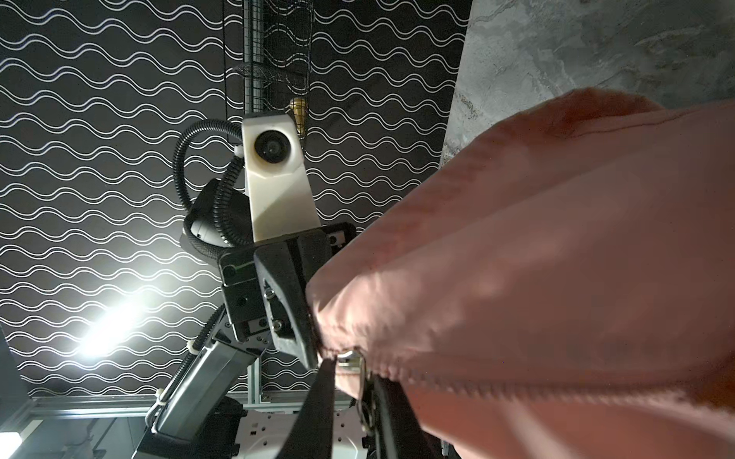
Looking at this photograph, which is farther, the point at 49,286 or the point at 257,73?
the point at 49,286

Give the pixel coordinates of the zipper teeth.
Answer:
(479,389)

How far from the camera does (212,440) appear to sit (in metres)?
0.358

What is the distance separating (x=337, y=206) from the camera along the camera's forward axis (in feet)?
1.996

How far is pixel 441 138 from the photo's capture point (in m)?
0.600

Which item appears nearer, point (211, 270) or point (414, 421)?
point (414, 421)

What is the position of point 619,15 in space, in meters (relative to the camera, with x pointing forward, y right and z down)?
(0.235, 0.220, -0.175)

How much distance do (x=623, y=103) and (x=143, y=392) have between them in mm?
1039

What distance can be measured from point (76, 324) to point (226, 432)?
523mm

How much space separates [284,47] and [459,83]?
0.340 m

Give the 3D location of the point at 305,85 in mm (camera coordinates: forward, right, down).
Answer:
(510, -126, -271)

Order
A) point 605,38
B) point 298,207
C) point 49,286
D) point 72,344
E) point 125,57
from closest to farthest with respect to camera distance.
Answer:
1. point 298,207
2. point 605,38
3. point 125,57
4. point 49,286
5. point 72,344

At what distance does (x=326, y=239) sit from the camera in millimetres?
174

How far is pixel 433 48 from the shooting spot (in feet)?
1.765

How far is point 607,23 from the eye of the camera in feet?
0.799

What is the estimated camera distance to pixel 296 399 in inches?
29.54

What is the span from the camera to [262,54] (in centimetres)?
47.7

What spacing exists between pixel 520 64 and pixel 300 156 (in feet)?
1.114
